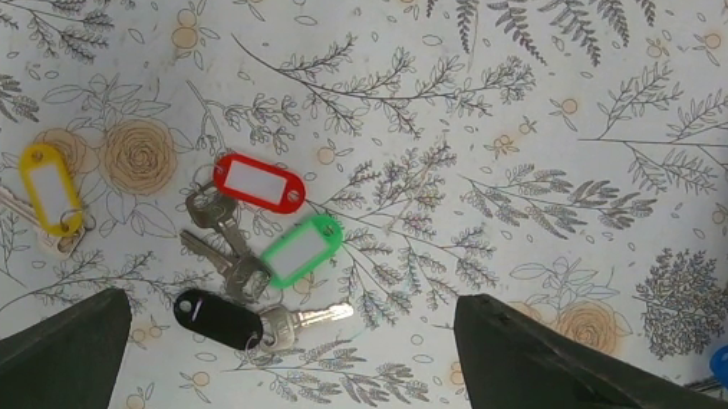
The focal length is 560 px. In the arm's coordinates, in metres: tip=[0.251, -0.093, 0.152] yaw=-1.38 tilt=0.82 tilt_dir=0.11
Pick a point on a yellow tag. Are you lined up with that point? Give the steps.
Yellow tag: at (46, 178)
Going straight down, the gripper lands at: (272, 255)
Gap right in the picture ≈ -0.114 m
Gap up in the picture ≈ 0.040 m
Picture right, in the arm's axes = (cos(yaw), sin(yaw)) = (cos(-1.38), sin(-1.38)) = (0.190, -0.982)
Picture up, in the arm's axes = (-sin(yaw), cos(yaw)) = (0.982, 0.190)
Move = gap right * picture right + gap up * picture up = -0.114 * (0.190, -0.982) + 0.040 * (0.982, 0.190) = (0.018, 0.120) m
New position = tip + move = (0.251, -0.093) + (0.018, 0.120) = (0.269, 0.027) m
Distance to move = sqrt(0.018^2 + 0.120^2) = 0.121 m
Lined up (within 0.02 m)? 0.121 >= 0.02, so no
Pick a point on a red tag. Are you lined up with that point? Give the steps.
Red tag: at (266, 185)
Going straight down, the gripper lands at: (272, 255)
Gap right in the picture ≈ -0.003 m
Gap up in the picture ≈ 0.036 m
Picture right, in the arm's axes = (cos(yaw), sin(yaw)) = (cos(-1.38), sin(-1.38)) = (0.190, -0.982)
Picture up, in the arm's axes = (-sin(yaw), cos(yaw)) = (0.982, 0.190)
Move = gap right * picture right + gap up * picture up = -0.003 * (0.190, -0.982) + 0.036 * (0.982, 0.190) = (0.035, 0.010) m
New position = tip + move = (0.251, -0.093) + (0.035, 0.010) = (0.286, -0.083) m
Distance to move = sqrt(0.035^2 + 0.010^2) = 0.036 m
Lined up (within 0.02 m)? 0.036 >= 0.02, so no
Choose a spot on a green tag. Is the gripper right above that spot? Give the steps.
Green tag: at (315, 241)
Going straight down, the gripper lands at: (272, 255)
Gap right in the picture ≈ 0.022 m
Gap up in the picture ≈ 0.007 m
Picture right, in the arm's axes = (cos(yaw), sin(yaw)) = (cos(-1.38), sin(-1.38)) = (0.190, -0.982)
Picture up, in the arm's axes = (-sin(yaw), cos(yaw)) = (0.982, 0.190)
Move = gap right * picture right + gap up * picture up = 0.022 * (0.190, -0.982) + 0.007 * (0.982, 0.190) = (0.011, -0.020) m
New position = tip + move = (0.251, -0.093) + (0.011, -0.020) = (0.262, -0.113) m
Distance to move = sqrt(0.011^2 + (-0.020)^2) = 0.023 m
Lined up (within 0.02 m)? 0.023 >= 0.02, so no
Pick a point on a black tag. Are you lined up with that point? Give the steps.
Black tag: at (208, 315)
Going straight down, the gripper lands at: (272, 255)
Gap right in the picture ≈ -0.033 m
Gap up in the picture ≈ -0.030 m
Picture right, in the arm's axes = (cos(yaw), sin(yaw)) = (cos(-1.38), sin(-1.38)) = (0.190, -0.982)
Picture up, in the arm's axes = (-sin(yaw), cos(yaw)) = (0.982, 0.190)
Move = gap right * picture right + gap up * picture up = -0.033 * (0.190, -0.982) + (-0.030) * (0.982, 0.190) = (-0.036, 0.027) m
New position = tip + move = (0.251, -0.093) + (-0.036, 0.027) = (0.215, -0.066) m
Distance to move = sqrt((-0.036)^2 + 0.027^2) = 0.045 m
Lined up (within 0.02 m)? 0.045 >= 0.02, so no
